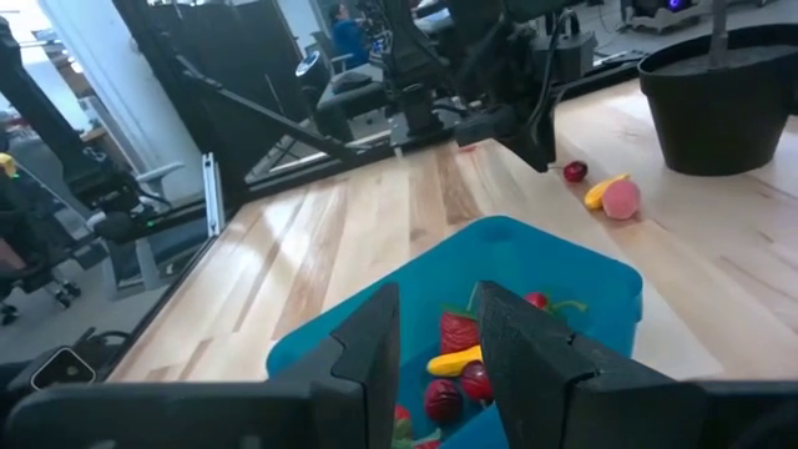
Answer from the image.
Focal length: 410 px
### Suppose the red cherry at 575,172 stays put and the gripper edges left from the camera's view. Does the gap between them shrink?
no

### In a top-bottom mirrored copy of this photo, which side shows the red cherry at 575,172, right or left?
right

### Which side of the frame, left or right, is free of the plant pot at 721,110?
left

